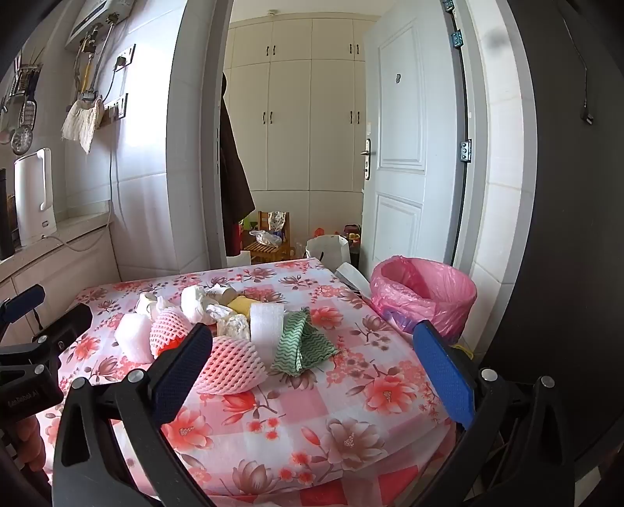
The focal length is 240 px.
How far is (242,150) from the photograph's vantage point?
7.153 ft

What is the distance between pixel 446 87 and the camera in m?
0.693

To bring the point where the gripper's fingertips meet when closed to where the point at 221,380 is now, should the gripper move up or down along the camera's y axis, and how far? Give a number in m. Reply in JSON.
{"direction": "down", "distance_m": 0.123}

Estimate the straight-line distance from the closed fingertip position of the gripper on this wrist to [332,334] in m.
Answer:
0.317

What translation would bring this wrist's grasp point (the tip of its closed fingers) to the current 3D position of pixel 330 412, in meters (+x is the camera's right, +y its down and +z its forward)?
(0.020, 0.168, 0.140)

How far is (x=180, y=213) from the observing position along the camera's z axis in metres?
0.653

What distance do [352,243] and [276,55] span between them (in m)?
2.065

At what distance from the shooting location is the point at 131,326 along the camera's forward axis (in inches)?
11.76

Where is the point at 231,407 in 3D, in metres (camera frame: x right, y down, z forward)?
(-0.112, 0.204, 0.266)

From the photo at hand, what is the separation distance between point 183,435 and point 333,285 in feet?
1.575

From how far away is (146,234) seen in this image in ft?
2.055

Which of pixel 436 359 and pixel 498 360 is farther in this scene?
pixel 498 360

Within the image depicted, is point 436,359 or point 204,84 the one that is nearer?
point 436,359

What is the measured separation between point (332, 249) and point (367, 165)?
67.7 cm

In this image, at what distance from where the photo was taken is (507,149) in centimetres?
52.1

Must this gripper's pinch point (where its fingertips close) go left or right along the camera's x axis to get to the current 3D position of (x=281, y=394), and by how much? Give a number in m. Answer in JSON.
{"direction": "left", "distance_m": 0.047}

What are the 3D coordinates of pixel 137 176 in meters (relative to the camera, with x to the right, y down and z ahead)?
(-0.539, -0.249, 0.557)

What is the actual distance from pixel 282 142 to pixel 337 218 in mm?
951

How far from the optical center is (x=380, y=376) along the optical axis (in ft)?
1.074

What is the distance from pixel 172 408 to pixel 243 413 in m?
0.251

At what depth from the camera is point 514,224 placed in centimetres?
53.8

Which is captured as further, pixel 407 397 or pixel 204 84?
pixel 204 84

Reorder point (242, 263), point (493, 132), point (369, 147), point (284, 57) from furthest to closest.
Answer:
1. point (284, 57)
2. point (369, 147)
3. point (242, 263)
4. point (493, 132)

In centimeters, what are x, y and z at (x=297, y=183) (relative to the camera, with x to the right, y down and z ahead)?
(-16.5, -73.3, 228.5)

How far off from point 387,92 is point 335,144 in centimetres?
100.2

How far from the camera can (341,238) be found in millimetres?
1883

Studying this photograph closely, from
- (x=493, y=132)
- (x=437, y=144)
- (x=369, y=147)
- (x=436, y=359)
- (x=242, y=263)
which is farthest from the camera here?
(x=369, y=147)
